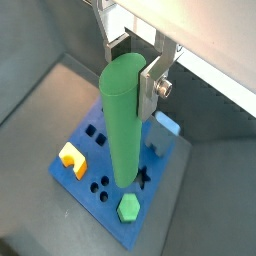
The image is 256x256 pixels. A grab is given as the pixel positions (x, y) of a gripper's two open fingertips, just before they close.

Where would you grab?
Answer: [[118, 192], [136, 226]]

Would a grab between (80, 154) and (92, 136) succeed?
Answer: No

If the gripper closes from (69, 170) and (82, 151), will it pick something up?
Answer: Yes

